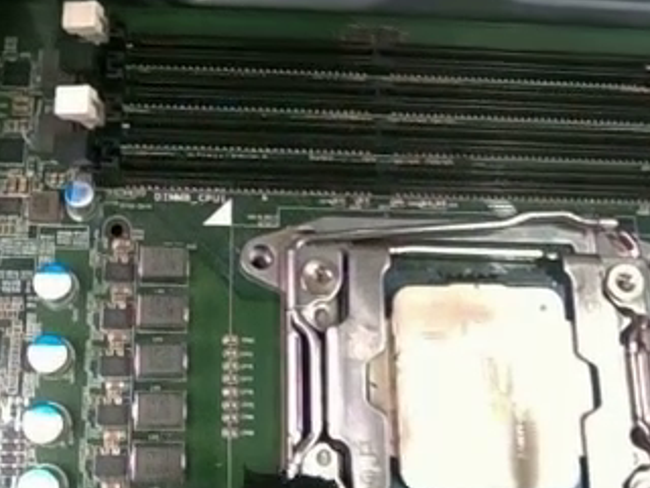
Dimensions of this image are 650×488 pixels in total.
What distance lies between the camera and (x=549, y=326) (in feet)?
0.607

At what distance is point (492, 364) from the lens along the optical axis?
0.180 meters

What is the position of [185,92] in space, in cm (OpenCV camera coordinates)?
(-3.3, -3.6, 18.6)

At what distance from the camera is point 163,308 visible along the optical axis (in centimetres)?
17.1

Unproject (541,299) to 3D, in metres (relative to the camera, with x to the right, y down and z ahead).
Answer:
(0.048, 0.012, 0.186)

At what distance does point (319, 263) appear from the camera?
0.595ft

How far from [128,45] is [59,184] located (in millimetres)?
37

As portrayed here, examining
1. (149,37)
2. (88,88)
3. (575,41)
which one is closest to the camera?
(88,88)

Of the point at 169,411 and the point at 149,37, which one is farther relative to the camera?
the point at 149,37

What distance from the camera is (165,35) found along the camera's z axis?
18.9 centimetres

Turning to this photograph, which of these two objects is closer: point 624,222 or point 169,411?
point 169,411

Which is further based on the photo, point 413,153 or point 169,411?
point 413,153

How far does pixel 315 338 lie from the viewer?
0.177 m

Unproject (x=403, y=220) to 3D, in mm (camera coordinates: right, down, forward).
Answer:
(18, -6, 191)

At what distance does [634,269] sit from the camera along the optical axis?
19.4 cm

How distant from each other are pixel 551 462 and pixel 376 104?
8.9 centimetres

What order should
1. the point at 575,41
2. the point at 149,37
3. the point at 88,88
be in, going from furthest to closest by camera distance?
the point at 575,41 → the point at 149,37 → the point at 88,88

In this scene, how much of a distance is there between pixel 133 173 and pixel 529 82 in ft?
0.330

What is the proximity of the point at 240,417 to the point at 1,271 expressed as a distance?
0.062m

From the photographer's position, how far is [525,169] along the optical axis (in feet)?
0.650

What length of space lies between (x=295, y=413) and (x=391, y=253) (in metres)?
0.042

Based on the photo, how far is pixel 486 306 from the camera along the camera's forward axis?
0.601 ft

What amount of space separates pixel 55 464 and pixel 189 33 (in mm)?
104
